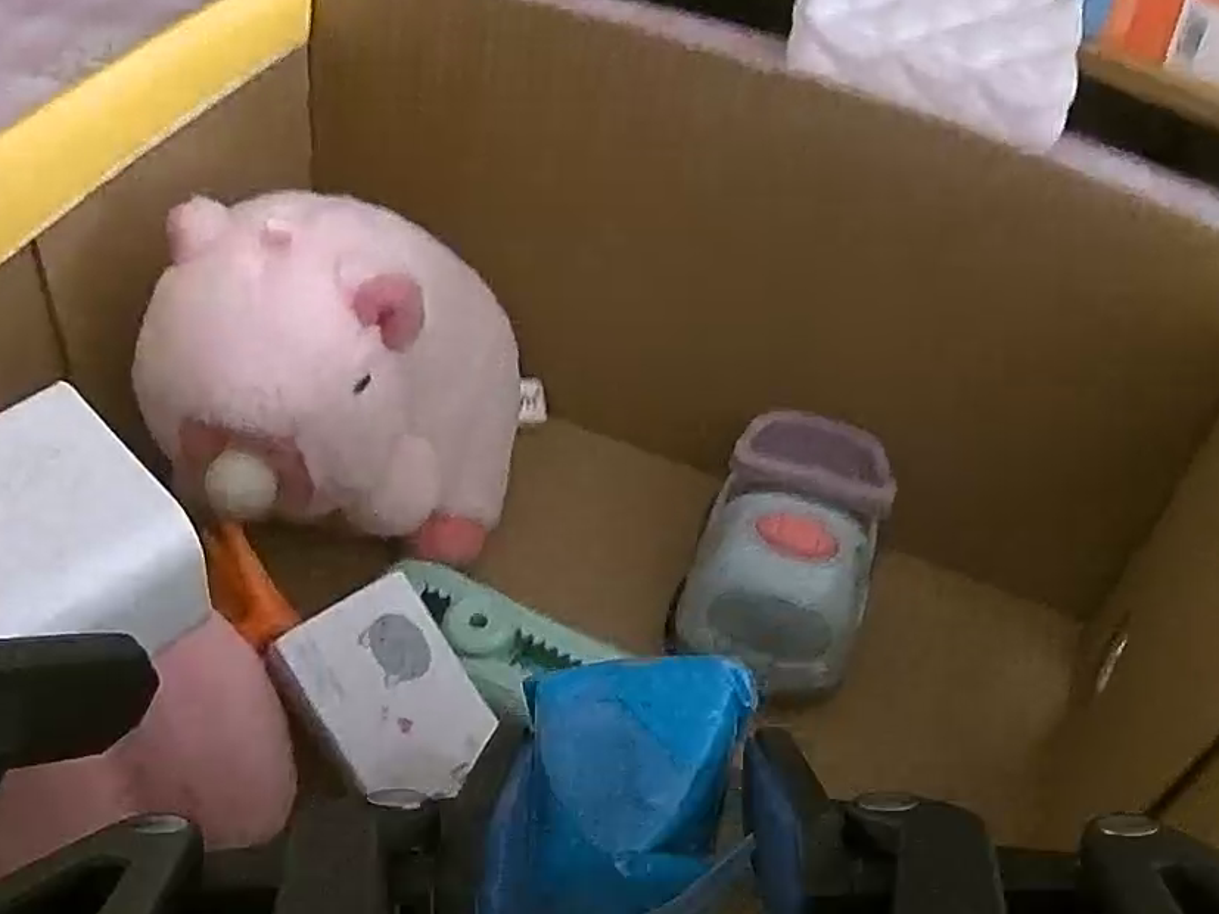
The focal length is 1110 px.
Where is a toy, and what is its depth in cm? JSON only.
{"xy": [317, 361], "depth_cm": 18.8}
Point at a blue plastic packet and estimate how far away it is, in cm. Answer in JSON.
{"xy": [612, 807], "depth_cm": 13.2}
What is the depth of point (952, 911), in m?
0.075
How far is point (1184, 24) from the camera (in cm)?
45.0
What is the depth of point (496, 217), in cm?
26.3
